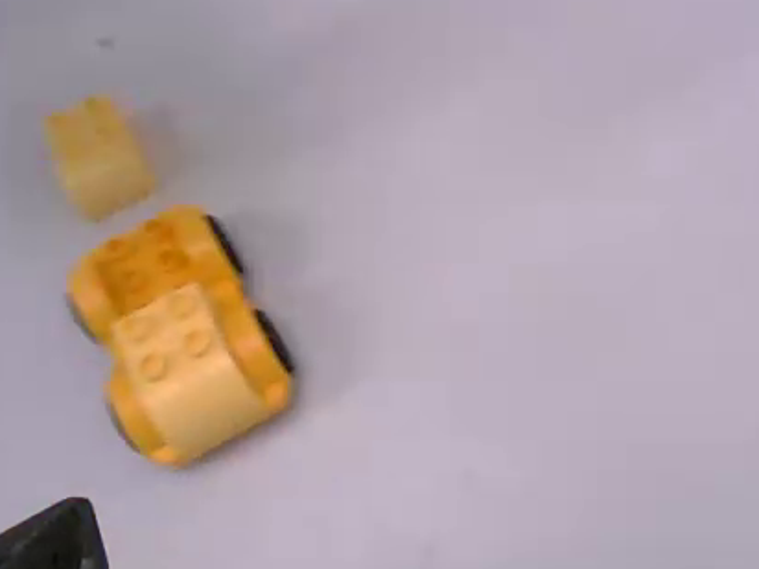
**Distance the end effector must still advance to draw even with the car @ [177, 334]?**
In the pointing direction, the distance still to close between the jaws and the car @ [177, 334] is 13.7 cm.

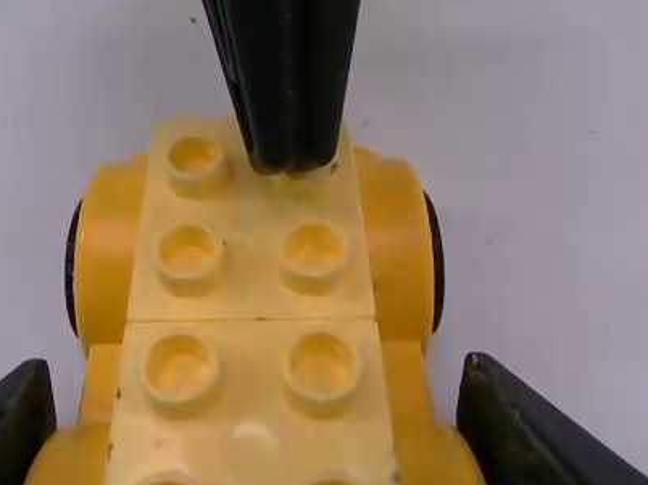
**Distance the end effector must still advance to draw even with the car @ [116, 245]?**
In the pointing direction, the distance still to close between the jaws and the car @ [116, 245] is 1.0 cm.

